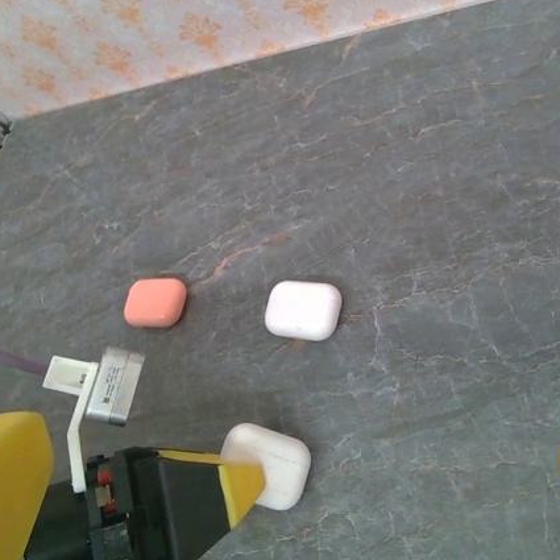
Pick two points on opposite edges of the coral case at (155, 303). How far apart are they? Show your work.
Real size ≈ 4.4 cm
Edges: (155, 278), (155, 327)
Size in pixels = 327 − 278 = 49 px
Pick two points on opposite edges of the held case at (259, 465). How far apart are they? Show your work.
Real size ≈ 5.9 cm
Edges: (220, 452), (306, 481)
Size in pixels = √((306 − 220)² + (481 − 452)²) = 91 px
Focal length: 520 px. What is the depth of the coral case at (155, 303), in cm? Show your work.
Depth = focal length × real size ÷ size in pixels = 520 × 4.4 ÷ 49 = 46.7 cm
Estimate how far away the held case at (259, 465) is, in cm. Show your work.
Depth = focal length × real size ÷ size in pixels = 520 × 5.9 ÷ 91 = 33.7 cm
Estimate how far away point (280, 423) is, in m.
0.374
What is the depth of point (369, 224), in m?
0.427
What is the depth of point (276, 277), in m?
0.440
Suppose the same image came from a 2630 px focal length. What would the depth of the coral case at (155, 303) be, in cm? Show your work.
Depth = focal length × real size ÷ size in pixels = 2630 × 4.4 ÷ 49 = 236.2 cm
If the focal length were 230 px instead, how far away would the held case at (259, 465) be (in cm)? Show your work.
Depth = focal length × real size ÷ size in pixels = 230 × 5.9 ÷ 91 = 14.9 cm
